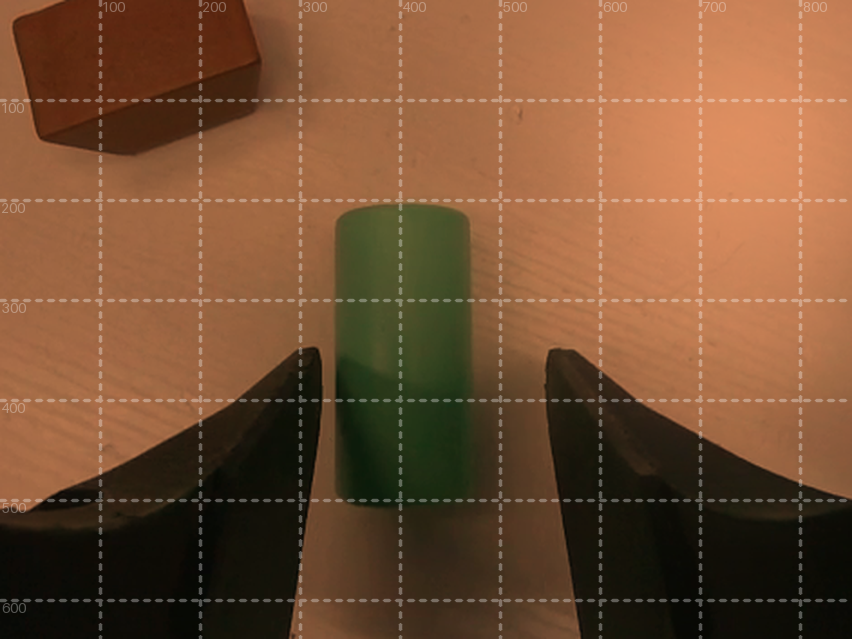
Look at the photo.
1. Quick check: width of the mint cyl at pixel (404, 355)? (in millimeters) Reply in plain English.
Something like 27 mm.
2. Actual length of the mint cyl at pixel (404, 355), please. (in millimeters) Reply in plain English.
It comes to about 58 mm.
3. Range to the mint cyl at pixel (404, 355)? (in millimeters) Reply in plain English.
I'd say 136 mm.
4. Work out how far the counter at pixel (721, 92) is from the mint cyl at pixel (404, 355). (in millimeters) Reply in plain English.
Straight line: 98 mm.
